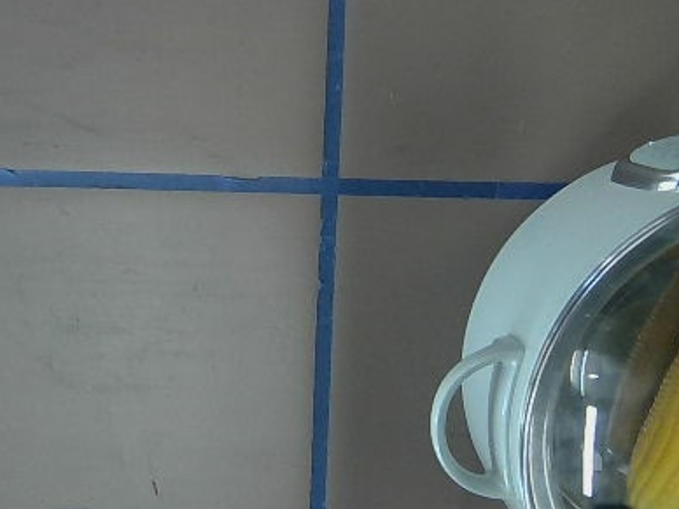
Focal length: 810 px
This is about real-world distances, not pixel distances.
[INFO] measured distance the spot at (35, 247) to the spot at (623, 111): 0.353 metres
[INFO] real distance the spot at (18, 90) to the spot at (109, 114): 0.055 metres
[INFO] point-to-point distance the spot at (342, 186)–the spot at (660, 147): 0.169 metres
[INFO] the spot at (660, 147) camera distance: 0.413 metres
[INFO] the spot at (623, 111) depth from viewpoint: 0.476 metres
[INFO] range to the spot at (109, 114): 0.461 metres
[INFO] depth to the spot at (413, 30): 0.461 metres
